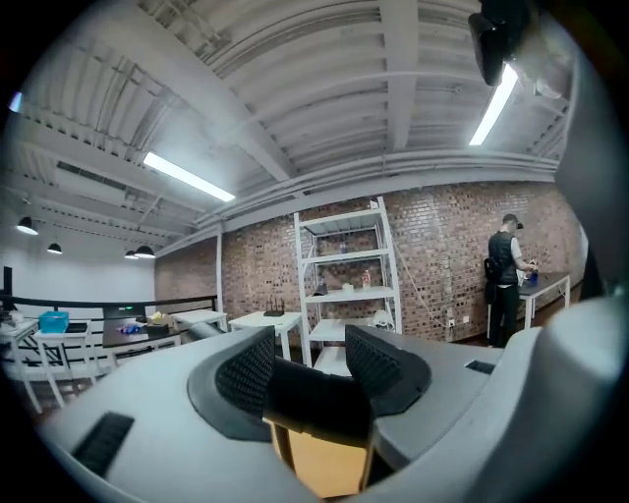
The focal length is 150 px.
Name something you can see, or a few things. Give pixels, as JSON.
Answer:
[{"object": "person", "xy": [506, 286]}]

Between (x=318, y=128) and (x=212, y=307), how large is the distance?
3629 millimetres

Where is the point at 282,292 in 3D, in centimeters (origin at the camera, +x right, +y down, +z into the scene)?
(-51.5, 70.9, 235.5)

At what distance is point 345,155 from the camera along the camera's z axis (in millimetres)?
2030

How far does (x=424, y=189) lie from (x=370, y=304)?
1.864 m

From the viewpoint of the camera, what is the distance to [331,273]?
2121 mm

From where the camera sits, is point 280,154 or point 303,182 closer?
point 280,154

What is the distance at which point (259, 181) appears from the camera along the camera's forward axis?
2.418m

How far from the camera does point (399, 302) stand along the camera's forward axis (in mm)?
1240

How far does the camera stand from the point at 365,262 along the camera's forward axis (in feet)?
6.499

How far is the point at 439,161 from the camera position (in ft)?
4.746

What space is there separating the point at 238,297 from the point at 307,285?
1492 millimetres

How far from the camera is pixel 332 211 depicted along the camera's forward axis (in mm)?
2254

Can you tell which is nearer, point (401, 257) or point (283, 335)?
point (283, 335)

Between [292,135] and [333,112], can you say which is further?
[292,135]

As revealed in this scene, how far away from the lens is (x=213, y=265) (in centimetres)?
301.5

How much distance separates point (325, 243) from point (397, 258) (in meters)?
1.045

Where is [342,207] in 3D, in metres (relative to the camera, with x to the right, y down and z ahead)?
(0.440, -0.640, 2.208)
